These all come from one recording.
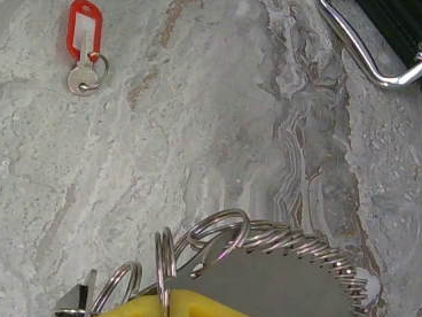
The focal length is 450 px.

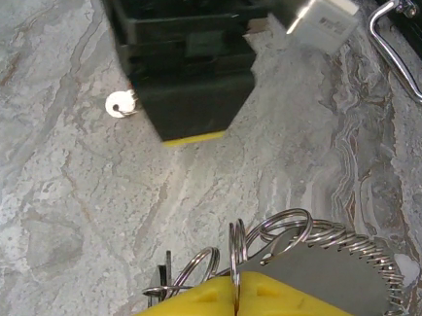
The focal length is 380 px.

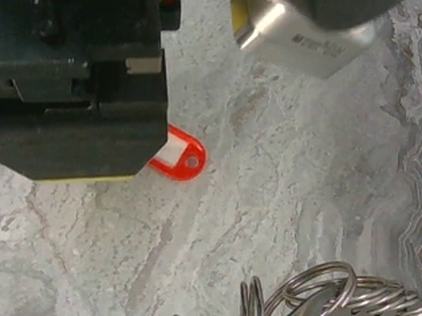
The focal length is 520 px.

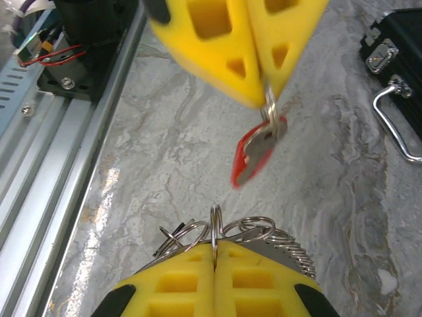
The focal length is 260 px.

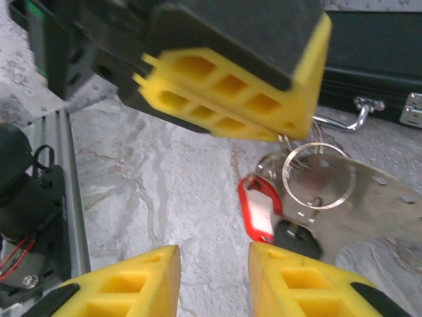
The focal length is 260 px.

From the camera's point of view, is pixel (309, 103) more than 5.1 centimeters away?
yes

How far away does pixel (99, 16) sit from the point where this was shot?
5.6 centimeters

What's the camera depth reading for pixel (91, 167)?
39.0 centimeters

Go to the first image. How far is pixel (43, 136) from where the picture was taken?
23.1 centimeters

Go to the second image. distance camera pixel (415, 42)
33.7 centimeters

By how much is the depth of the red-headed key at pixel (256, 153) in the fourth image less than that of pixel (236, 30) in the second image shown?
6.1 centimeters

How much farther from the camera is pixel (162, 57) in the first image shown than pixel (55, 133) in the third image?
12.5 centimeters

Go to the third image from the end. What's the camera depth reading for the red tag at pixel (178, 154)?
24.5 centimeters

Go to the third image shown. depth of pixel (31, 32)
12.9 centimeters

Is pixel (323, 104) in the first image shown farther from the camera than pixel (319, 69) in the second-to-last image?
no

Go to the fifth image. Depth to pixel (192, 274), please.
24.2 centimeters

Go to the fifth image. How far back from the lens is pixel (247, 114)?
8.2 centimeters

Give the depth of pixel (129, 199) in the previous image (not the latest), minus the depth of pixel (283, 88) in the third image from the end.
-3.9 centimeters

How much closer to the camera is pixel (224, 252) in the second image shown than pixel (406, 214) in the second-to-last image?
4.6 centimeters

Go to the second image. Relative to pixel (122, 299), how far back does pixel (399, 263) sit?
4.1 centimeters

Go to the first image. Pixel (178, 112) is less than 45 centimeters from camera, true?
yes

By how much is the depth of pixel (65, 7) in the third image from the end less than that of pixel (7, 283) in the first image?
6.1 centimeters

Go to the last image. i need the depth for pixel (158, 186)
33.2 centimeters

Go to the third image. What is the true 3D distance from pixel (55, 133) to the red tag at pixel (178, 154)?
9.4 centimeters

